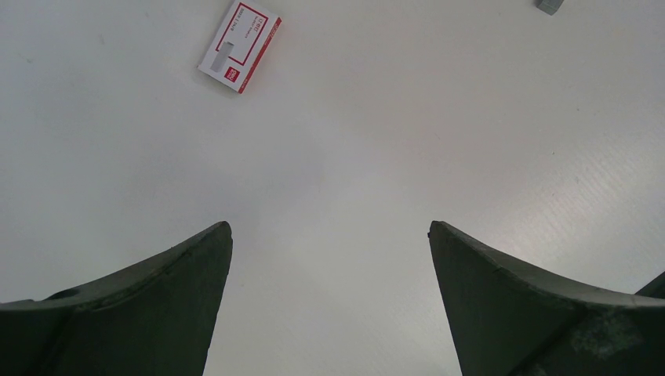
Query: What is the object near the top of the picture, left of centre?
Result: A small white and red box
Query: Guess how far the spot at pixel (532, 117) is from the lens. Round it.
Result: ~10 inches
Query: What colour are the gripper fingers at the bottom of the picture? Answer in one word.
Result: Black
Query: Depth of the spot at (239, 45) from the viewer? Round it.
Result: ~11 inches
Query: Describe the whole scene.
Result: The photo looks down on a mostly empty, pale grey surface, with two dark gripper fingers reaching in from the bottom corners. A small white box with red markings lies at an angle near the top left. A small dark grey object is partly cut off at the top right edge, and there is a dark patch at the lower right edge.
Query: Tell me the distance between the camera and the spot at pixel (635, 139). Round it.
Result: ~10 inches
Query: Straight-line distance, the spot at pixel (332, 302) to the spot at (239, 45)? Round it.
Result: ~9 inches
